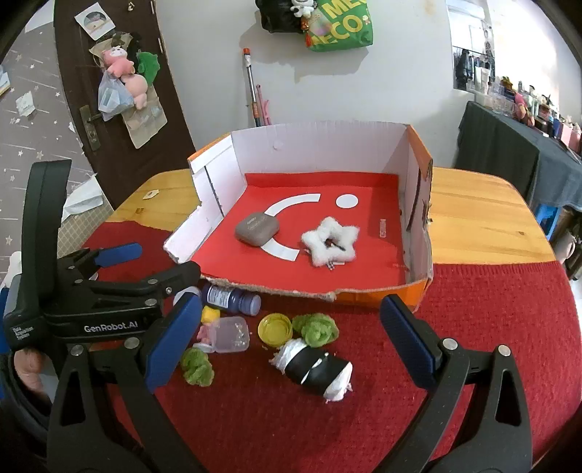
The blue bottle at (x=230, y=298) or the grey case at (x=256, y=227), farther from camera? The grey case
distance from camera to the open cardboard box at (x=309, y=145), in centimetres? 31.8 centimetres
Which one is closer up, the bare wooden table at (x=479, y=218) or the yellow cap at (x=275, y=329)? The yellow cap
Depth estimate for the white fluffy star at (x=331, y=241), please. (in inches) 10.0 inches
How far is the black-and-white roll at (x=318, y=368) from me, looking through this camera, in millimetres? 143 millimetres
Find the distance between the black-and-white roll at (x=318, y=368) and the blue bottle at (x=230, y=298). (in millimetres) 104 millimetres
